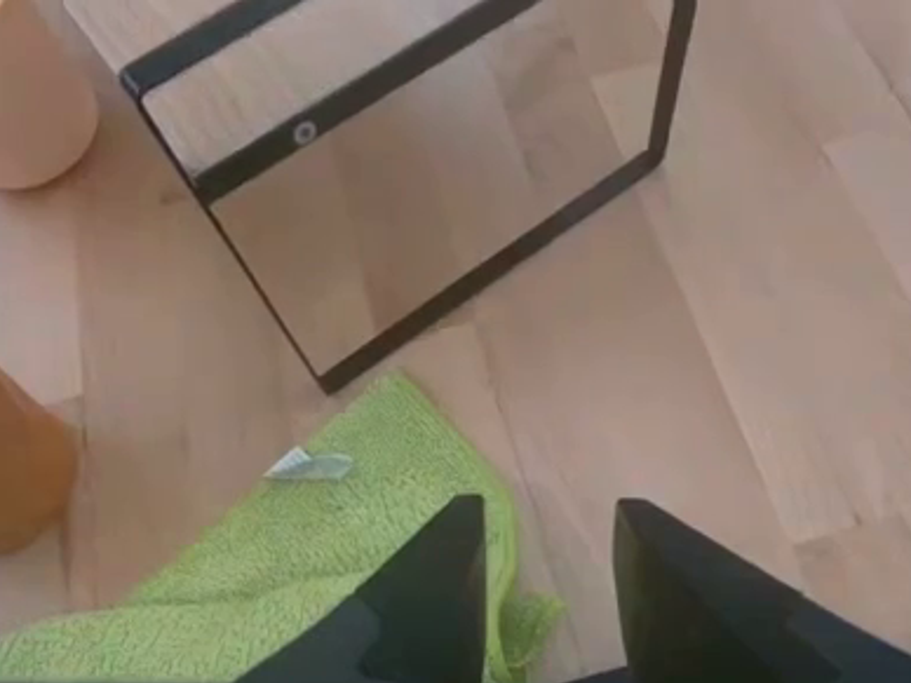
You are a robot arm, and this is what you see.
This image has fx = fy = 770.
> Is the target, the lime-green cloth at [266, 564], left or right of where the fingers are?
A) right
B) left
B
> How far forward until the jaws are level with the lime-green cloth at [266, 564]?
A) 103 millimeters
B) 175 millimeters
B
